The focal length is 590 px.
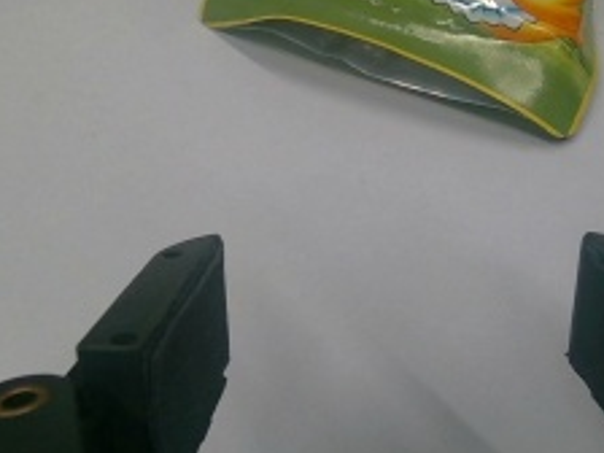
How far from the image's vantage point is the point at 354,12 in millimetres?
188

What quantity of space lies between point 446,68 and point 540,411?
102 mm

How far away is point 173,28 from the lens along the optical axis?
9.05 inches

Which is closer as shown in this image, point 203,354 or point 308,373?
point 203,354

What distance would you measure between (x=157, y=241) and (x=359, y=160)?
6.3 cm

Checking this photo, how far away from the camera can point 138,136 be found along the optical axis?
0.634ft

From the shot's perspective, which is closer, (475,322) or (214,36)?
(475,322)

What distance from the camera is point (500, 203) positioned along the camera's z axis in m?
0.161

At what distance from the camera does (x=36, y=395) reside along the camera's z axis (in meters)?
0.067

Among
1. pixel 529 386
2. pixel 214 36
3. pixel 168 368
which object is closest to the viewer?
pixel 168 368

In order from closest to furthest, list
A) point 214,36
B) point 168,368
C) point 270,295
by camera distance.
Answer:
point 168,368 → point 270,295 → point 214,36

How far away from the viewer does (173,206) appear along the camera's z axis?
173mm

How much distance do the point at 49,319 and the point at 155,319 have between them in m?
0.094

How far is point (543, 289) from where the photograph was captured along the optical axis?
0.143 m

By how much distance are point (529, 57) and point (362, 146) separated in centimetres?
5.7

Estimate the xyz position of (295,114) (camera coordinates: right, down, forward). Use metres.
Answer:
(-0.002, -0.036, 0.192)

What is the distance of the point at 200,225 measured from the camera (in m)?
0.168

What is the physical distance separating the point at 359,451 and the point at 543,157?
0.102 m

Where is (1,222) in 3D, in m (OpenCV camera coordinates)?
(-0.086, -0.001, 0.176)

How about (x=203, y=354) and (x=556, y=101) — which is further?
(x=556, y=101)

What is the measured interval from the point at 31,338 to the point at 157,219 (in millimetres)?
44

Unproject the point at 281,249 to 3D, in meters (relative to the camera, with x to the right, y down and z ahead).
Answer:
(-0.005, 0.006, 0.160)

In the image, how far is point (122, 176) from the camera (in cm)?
18.3
